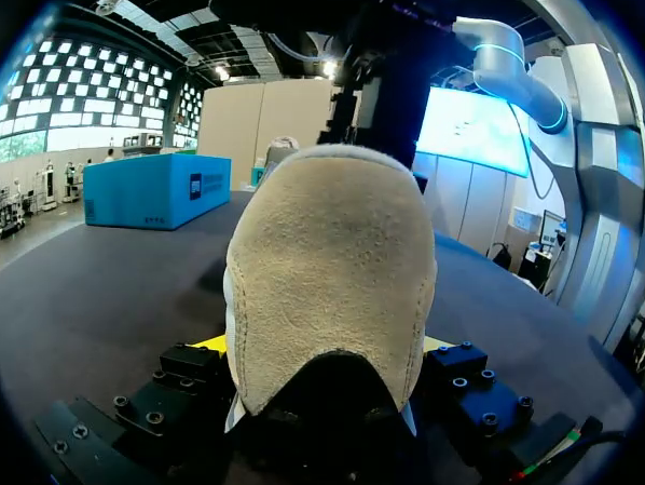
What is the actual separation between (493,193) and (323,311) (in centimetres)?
289.2

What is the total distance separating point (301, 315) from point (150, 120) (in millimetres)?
6440

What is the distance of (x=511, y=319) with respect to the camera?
7.36 inches

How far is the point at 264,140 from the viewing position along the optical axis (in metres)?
2.241

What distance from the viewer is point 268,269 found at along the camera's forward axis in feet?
0.221

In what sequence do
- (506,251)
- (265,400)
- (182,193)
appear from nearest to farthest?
(265,400), (182,193), (506,251)

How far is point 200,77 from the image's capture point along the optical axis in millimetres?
4528

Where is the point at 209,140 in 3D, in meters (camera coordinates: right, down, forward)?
(-1.340, -1.209, 2.285)

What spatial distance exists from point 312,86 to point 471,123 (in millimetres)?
1594

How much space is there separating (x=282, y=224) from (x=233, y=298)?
29 mm

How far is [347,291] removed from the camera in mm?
66

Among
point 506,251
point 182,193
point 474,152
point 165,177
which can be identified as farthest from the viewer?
point 506,251

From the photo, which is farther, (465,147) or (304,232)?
(465,147)

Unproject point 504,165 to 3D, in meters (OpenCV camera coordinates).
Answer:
(1.489, -0.639, 1.353)

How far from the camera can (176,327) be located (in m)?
0.142

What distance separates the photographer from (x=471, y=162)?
1538 millimetres

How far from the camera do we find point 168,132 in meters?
4.417

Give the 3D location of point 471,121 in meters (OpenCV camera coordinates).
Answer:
(1.257, -1.030, 1.422)

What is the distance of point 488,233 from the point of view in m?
2.225

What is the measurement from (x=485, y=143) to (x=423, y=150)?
0.581 metres

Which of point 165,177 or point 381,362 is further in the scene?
point 165,177

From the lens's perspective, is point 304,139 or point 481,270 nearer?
point 481,270

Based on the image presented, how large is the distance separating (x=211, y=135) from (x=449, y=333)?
2.871m
